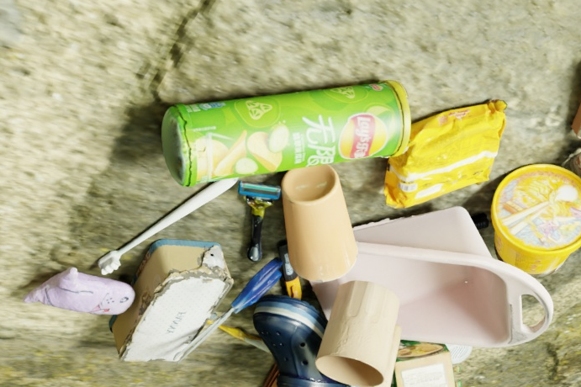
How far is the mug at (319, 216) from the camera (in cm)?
81.8
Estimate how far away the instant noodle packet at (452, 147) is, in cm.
81.9
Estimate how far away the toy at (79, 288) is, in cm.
81.1
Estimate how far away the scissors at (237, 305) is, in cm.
90.0
